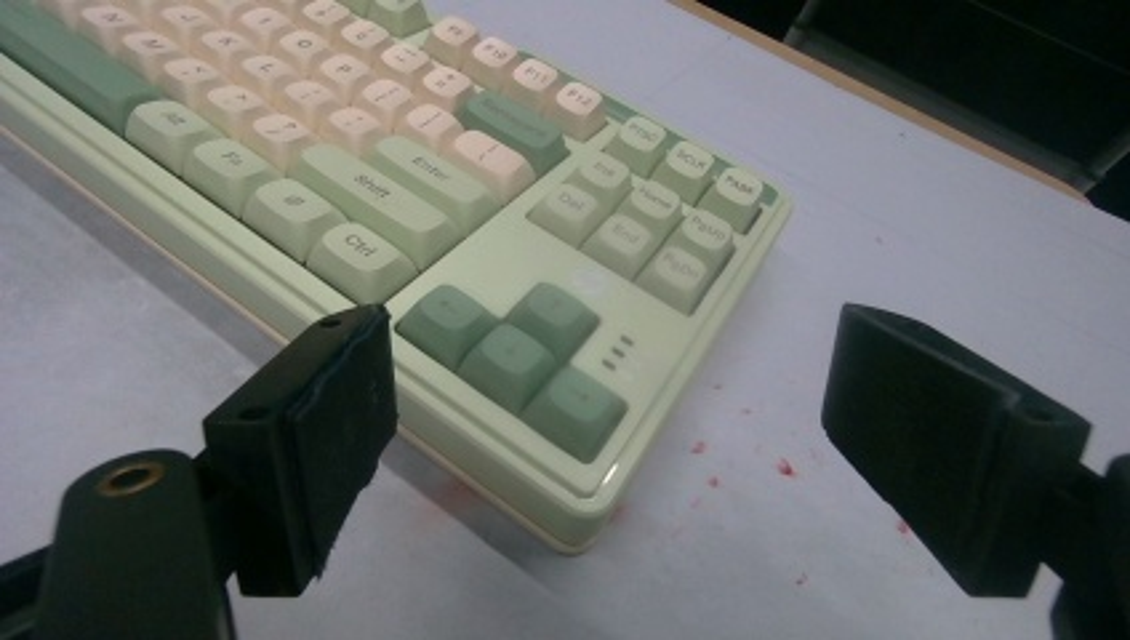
Input: If the hand sits mid-frame, which side of it, left or right, has less room to spare because of the Ctrl key at 358,262?
Output: Left.
Input: After a quarter turn to the right, which edge would the keyboard at 355,156 be closer to, the bottom or top?
Output: Top.
